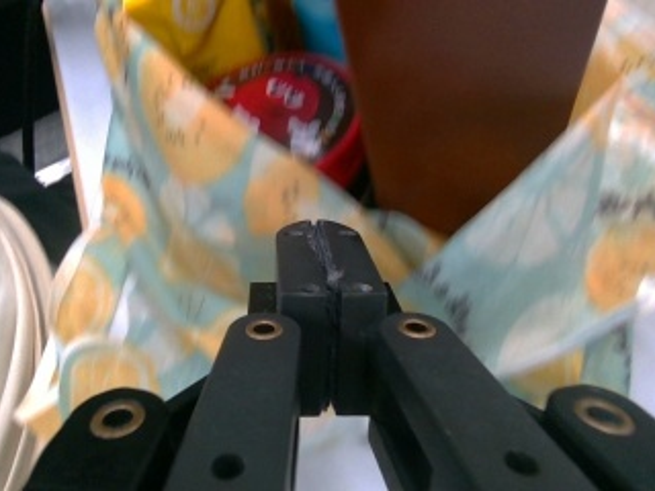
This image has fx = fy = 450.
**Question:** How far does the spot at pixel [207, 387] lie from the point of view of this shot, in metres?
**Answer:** I'd say 0.059 m.

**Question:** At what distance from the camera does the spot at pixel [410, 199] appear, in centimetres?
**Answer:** 12.0 cm, roughly.

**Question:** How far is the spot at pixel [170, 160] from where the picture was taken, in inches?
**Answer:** Maybe 5.2 in.

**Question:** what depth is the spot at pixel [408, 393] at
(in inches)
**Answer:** The depth is 2.5 in.

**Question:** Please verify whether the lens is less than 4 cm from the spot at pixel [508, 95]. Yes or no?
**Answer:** No

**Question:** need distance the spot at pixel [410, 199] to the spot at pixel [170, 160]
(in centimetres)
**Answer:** Around 7.2 cm, point to point.

